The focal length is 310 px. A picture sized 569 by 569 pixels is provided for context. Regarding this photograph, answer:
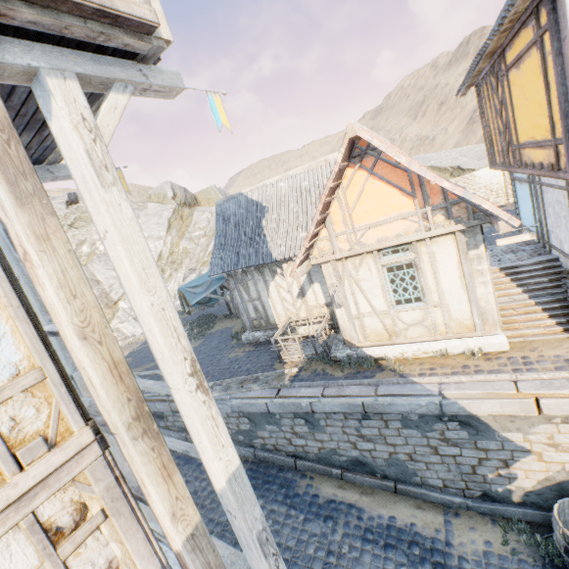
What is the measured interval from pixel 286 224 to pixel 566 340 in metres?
9.04

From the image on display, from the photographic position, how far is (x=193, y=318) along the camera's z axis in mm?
21704

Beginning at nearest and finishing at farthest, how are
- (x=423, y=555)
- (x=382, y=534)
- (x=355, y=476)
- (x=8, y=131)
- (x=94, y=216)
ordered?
(x=8, y=131), (x=94, y=216), (x=423, y=555), (x=382, y=534), (x=355, y=476)

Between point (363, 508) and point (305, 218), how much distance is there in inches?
366

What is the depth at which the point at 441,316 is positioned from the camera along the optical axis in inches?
339

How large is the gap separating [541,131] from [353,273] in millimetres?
4961

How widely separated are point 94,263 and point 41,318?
107ft

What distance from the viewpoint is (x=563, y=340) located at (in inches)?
309

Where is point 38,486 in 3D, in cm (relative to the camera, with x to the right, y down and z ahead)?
(-167, 137, 208)

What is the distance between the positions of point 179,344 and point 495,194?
92.7 ft

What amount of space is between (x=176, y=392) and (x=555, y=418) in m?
7.57

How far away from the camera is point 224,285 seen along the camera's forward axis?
48.5 ft

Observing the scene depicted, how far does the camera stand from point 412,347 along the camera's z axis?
9037mm

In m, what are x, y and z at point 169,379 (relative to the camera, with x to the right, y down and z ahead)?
(-1.10, 0.91, 2.98)

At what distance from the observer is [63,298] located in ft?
7.22

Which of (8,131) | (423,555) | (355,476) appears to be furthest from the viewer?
(355,476)

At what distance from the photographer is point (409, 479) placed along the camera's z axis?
331 inches

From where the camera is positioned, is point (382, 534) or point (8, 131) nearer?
point (8, 131)

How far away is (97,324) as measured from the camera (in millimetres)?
2364

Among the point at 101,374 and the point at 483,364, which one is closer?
the point at 101,374

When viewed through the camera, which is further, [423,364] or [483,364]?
[423,364]

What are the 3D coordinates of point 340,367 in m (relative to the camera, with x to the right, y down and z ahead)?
(1.71, 2.57, 9.81)

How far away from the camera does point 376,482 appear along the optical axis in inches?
344
